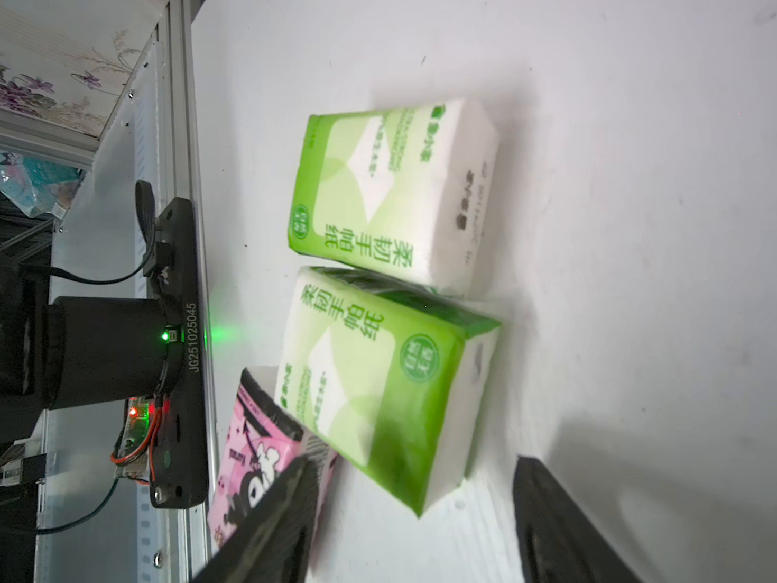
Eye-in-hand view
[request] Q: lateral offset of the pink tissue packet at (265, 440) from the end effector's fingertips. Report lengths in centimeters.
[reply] 5.5 centimeters to the left
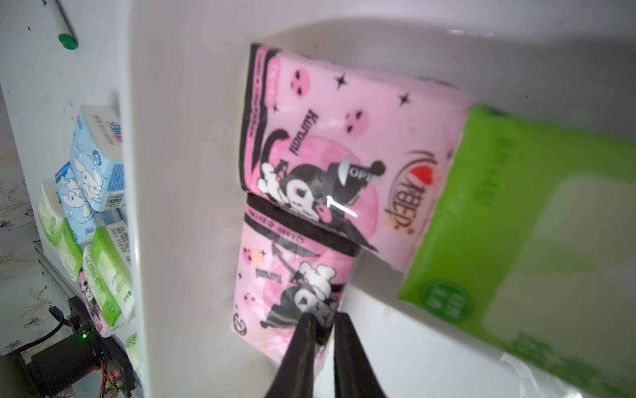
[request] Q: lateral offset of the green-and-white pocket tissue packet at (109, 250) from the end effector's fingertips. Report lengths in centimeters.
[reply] 18.7 centimeters to the left
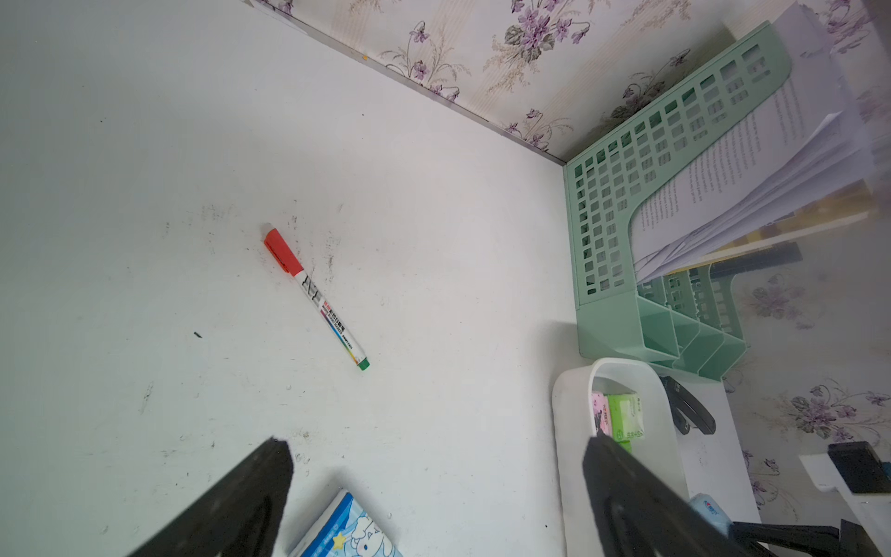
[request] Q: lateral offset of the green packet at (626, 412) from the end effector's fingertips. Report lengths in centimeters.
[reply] 24.7 centimeters to the right
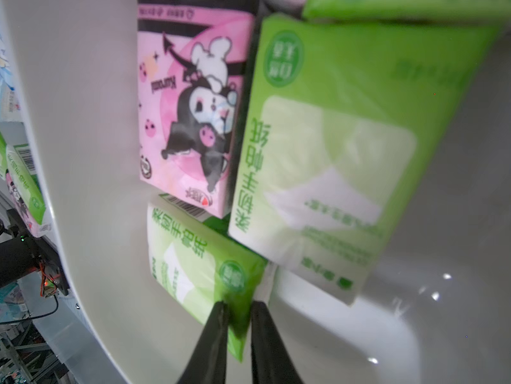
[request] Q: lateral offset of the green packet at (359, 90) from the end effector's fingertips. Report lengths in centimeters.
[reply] 3.1 centimeters to the right
